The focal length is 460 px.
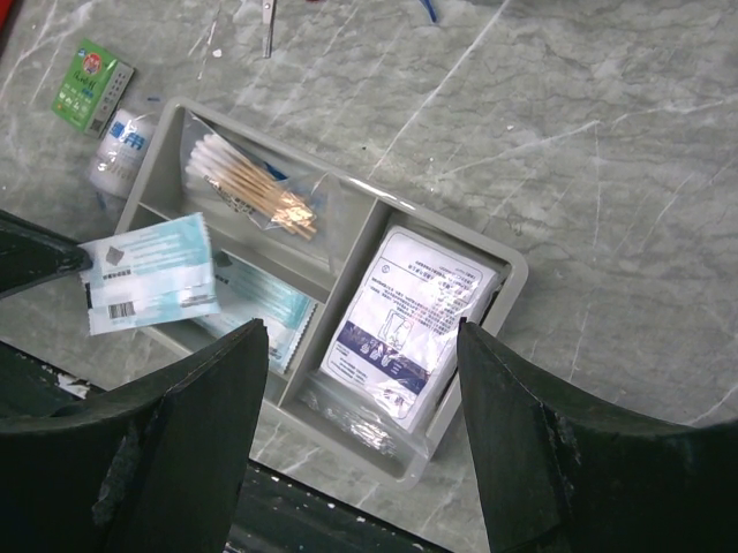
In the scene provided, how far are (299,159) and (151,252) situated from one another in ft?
0.359

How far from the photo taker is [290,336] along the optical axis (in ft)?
0.951

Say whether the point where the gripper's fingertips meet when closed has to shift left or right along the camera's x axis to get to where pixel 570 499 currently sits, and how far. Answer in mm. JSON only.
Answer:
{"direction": "right", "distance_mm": 32}

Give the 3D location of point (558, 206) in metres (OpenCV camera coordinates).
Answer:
(0.102, -0.038, 0.255)

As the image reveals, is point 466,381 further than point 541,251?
No

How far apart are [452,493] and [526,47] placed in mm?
265

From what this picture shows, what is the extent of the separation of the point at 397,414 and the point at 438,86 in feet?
0.623

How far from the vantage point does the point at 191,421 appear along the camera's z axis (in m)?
0.089

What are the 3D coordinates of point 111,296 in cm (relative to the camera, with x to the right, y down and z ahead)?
(-16.8, 1.4, 28.4)

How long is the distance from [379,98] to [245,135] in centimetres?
8.5

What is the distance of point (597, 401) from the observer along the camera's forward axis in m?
0.083

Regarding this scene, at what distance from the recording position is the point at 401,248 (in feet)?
0.828

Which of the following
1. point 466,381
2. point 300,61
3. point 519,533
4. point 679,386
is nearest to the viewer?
point 519,533

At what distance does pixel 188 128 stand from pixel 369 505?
259 millimetres

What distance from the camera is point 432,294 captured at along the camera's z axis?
9.39 inches

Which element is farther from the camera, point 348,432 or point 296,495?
point 296,495

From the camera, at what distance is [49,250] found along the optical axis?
0.884ft

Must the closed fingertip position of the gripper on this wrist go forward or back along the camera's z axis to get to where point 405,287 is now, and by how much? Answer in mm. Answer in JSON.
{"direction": "forward", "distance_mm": 97}

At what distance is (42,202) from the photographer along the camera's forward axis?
0.345 metres

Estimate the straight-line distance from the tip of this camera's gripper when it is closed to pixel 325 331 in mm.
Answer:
118

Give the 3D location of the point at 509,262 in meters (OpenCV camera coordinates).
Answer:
(0.066, -0.006, 0.228)

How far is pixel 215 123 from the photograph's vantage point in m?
0.275

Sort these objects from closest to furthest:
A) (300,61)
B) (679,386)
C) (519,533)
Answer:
(519,533)
(679,386)
(300,61)

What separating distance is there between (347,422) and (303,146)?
172 mm

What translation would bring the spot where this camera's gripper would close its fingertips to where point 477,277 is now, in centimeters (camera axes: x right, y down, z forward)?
(5.6, -1.7, 8.1)

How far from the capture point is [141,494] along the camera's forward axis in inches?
2.77

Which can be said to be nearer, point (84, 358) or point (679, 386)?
point (679, 386)
